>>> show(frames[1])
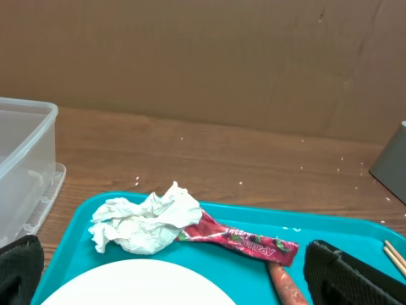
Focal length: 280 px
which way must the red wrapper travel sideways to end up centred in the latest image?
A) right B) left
B
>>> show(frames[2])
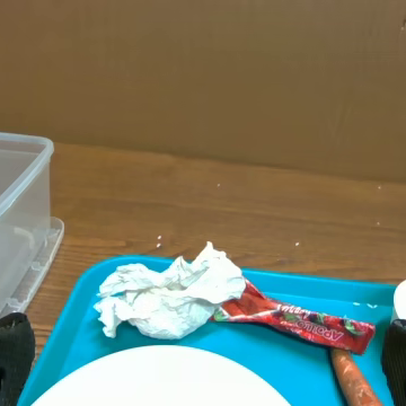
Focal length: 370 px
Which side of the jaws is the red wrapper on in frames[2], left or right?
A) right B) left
A
